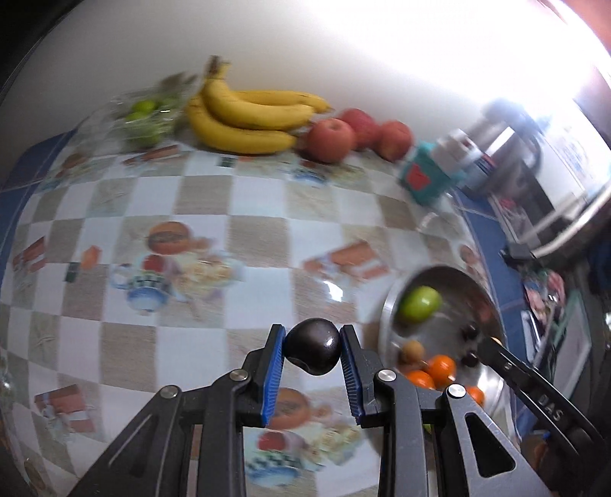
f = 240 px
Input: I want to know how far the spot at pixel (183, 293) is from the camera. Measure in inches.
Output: Approx. 7.8 inches
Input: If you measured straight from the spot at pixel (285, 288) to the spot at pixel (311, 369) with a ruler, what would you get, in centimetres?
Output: Approx. 12.9 centimetres
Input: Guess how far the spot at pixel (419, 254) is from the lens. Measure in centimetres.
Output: Approx. 30.3 centimetres
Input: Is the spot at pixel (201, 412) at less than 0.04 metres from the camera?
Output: No
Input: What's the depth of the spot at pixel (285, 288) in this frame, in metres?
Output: Approx. 0.231 metres
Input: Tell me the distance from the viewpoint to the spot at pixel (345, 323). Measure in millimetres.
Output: Approx. 233 millimetres
